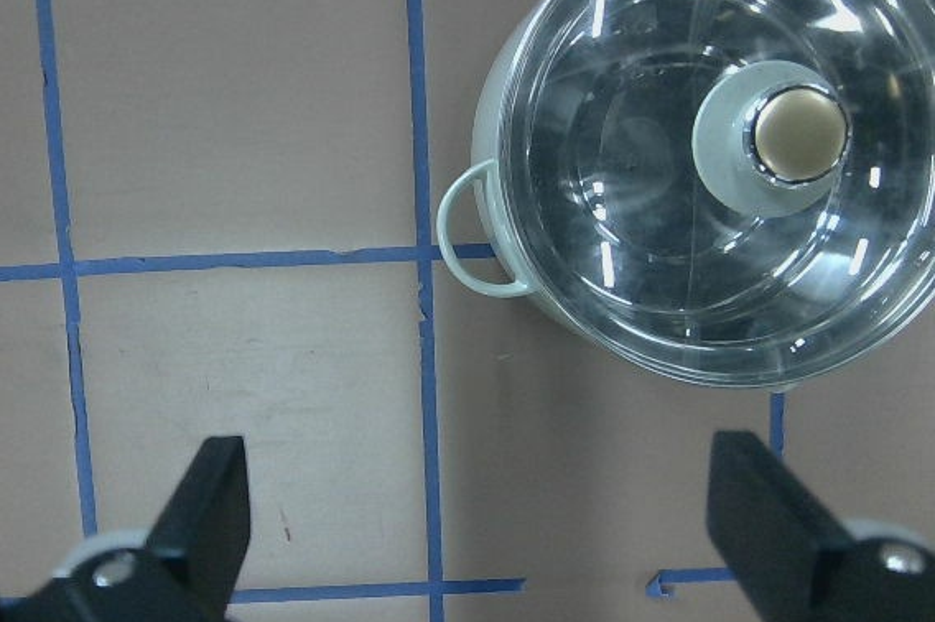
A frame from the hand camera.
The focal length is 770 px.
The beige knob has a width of 36 millimetres.
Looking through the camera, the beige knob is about 317 millimetres away.
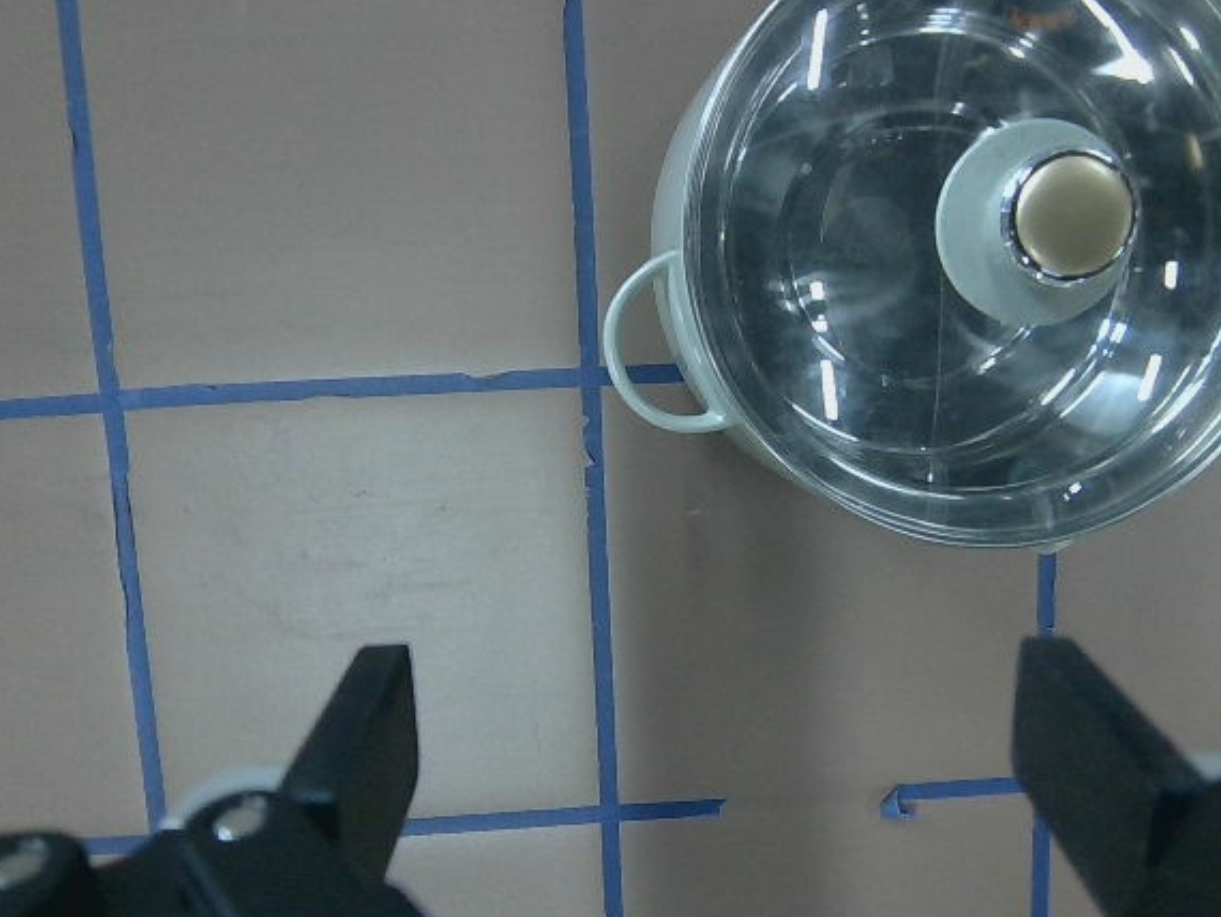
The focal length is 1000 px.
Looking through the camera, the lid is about 326 millimetres away.
